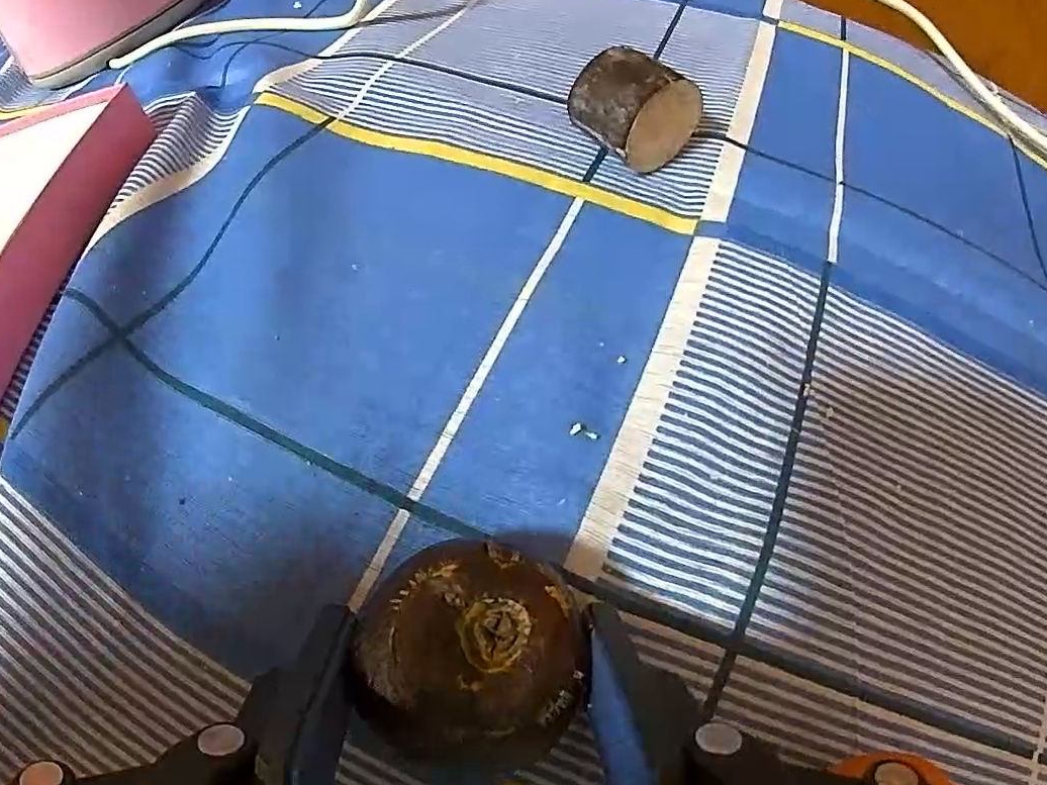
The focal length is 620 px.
What depth would a depth sensor at the camera report for the dark round fruit at [471, 646]? I need it in millimetres.
Answer:
In this image, the depth of the dark round fruit at [471, 646] is roughly 101 millimeters.
will need to grip the dark round fruit at [471, 646], how wide is it
I need it in millimetres.
Answer:
Edge to edge, the dark round fruit at [471, 646] spans 42 millimeters.
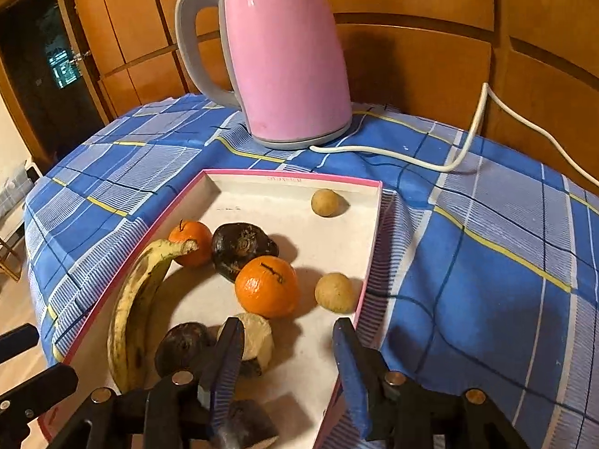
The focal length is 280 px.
What depth would a depth sensor at the camera report for the tangerine at [267, 284]? I need it in millimetres.
Answer:
In this image, the depth of the tangerine at [267, 284] is roughly 165 millimeters.
will need to grip the tangerine at [267, 284], how wide is it
I need it in millimetres.
Answer:
Edge to edge, the tangerine at [267, 284] spans 40 millimeters.
